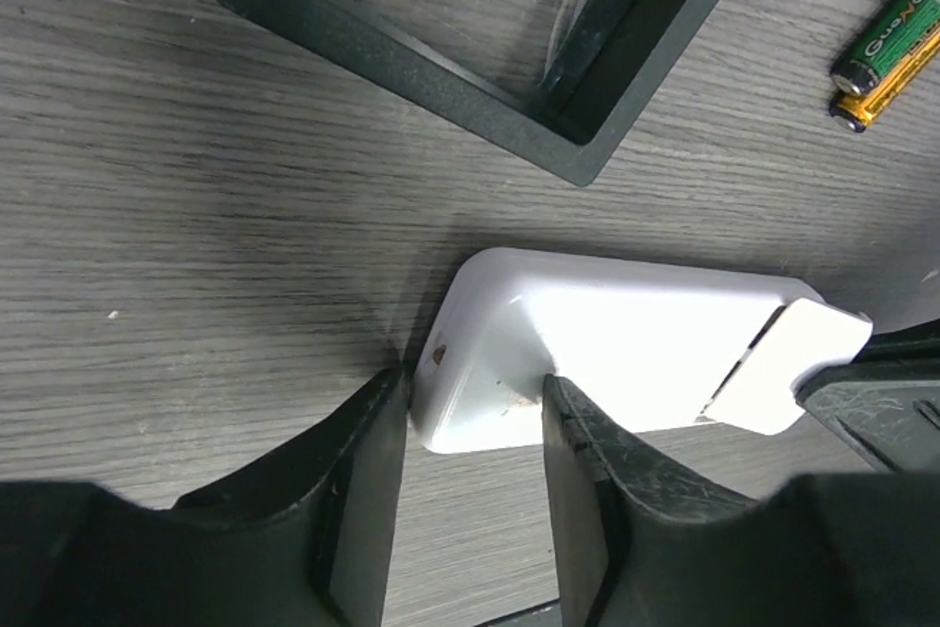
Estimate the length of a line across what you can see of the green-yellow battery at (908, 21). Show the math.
Real span ≈ 1.1 cm
Edges: (889, 3), (922, 35)
Span in pixels = sqrt((922 - 889)^2 + (35 - 3)^2) = 46 px
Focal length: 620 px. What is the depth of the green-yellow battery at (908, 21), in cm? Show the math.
Distance from the camera = focal length * real span / span in pixels = 620 * 1.1 / 46 = 14.8 cm
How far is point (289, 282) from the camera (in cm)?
12.2
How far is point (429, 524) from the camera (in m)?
0.204
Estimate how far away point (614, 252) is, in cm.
15.9
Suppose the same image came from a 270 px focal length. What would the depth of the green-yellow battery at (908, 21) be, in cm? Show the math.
Distance from the camera = focal length * real span / span in pixels = 270 * 1.1 / 46 = 6.5 cm
